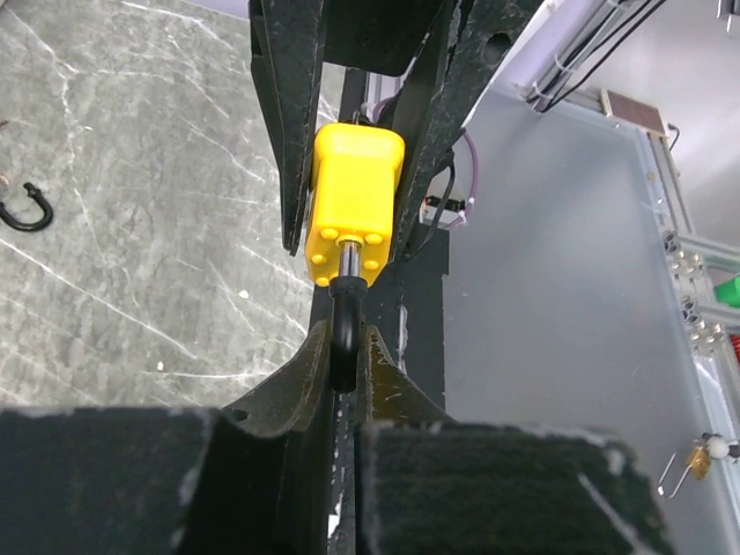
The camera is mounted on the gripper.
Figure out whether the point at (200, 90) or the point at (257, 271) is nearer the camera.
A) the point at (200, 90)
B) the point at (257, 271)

B

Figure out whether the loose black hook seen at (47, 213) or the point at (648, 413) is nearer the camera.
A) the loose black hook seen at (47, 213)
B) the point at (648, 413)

A

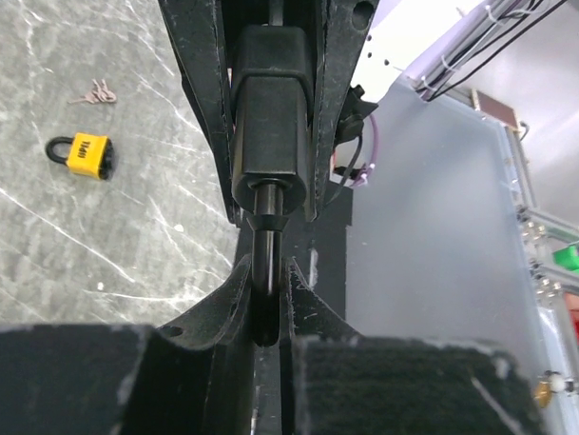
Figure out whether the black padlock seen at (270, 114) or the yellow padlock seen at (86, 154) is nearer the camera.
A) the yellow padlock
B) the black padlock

B

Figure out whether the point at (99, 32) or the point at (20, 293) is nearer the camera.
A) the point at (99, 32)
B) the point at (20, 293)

B

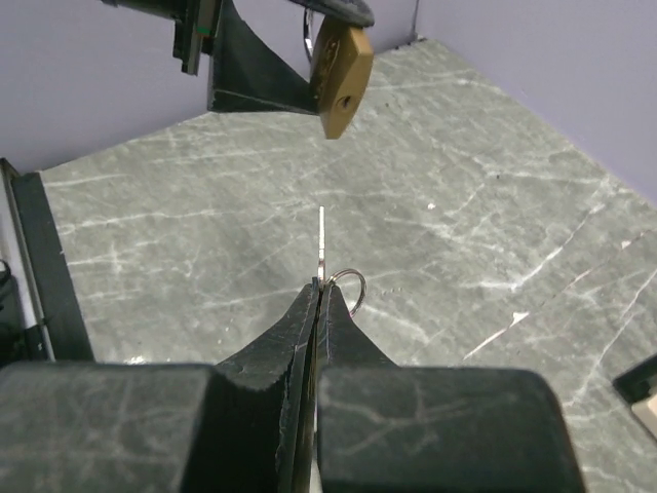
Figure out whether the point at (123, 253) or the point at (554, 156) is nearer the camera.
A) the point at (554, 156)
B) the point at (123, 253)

B

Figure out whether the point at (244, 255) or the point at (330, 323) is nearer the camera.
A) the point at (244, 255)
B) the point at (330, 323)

B

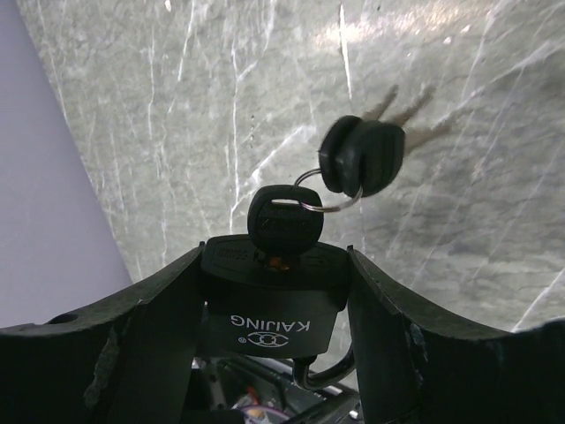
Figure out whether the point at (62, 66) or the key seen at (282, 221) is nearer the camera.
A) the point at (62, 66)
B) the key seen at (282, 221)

B

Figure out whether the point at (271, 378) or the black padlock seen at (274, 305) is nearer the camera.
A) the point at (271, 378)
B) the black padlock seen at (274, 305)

B

